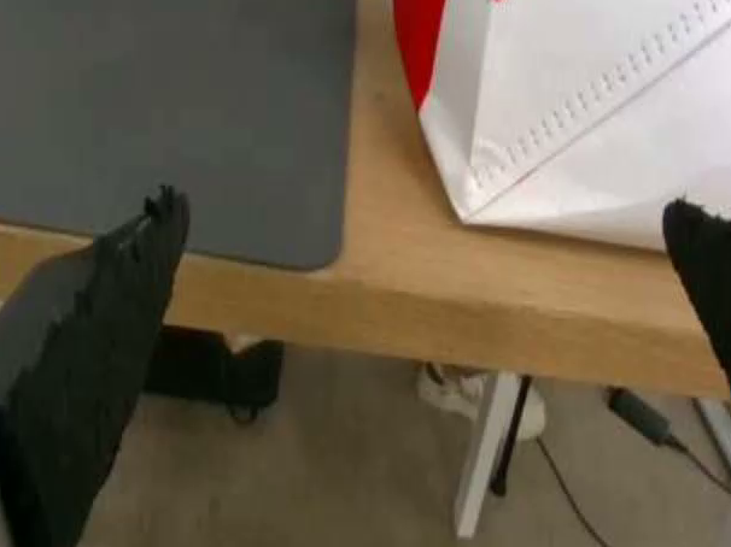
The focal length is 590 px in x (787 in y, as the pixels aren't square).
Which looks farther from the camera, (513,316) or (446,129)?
(446,129)

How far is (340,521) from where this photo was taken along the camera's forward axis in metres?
1.151

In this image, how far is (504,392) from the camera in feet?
3.551

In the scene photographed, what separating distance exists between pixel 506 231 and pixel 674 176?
0.213 ft

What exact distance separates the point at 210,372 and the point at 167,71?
1029 millimetres

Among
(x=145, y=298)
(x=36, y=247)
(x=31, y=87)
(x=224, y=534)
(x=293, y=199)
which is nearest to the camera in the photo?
(x=145, y=298)

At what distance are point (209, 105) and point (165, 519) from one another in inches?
36.95

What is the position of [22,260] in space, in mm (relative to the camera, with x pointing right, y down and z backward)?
(-115, -3, -199)

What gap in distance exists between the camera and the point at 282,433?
4.152 ft

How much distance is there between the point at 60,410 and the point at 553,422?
1475 mm

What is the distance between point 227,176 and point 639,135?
161 millimetres

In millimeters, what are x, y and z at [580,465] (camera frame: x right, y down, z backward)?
(501, 335, -1369)

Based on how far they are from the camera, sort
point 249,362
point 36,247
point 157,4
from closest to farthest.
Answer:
1. point 36,247
2. point 157,4
3. point 249,362

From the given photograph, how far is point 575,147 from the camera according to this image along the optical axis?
216mm

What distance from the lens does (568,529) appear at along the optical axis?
1.246 meters

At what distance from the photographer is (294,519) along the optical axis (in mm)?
1136

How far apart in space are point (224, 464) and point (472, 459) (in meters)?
0.486

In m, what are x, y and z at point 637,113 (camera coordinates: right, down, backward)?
(0.100, -0.044, -0.209)

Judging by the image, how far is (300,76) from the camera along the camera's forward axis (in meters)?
0.331

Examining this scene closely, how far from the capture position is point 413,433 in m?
1.337

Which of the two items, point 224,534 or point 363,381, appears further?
point 363,381

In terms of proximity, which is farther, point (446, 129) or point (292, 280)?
point (446, 129)

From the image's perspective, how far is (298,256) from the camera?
0.664 ft
